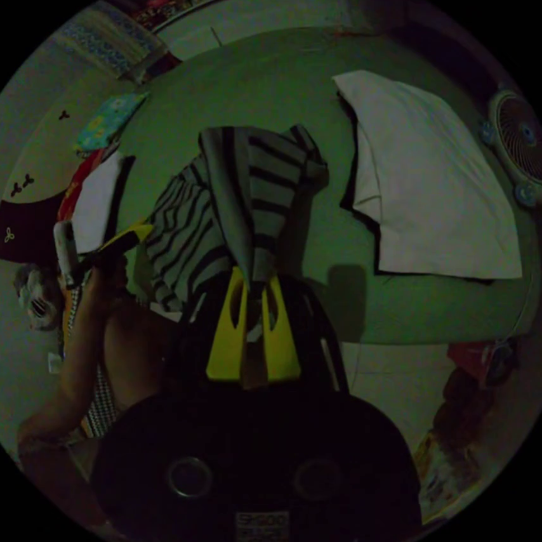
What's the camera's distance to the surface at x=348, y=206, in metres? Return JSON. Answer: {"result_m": 0.272}
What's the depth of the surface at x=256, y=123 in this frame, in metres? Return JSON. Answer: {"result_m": 0.354}
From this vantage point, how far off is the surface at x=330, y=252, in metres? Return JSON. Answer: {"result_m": 0.277}
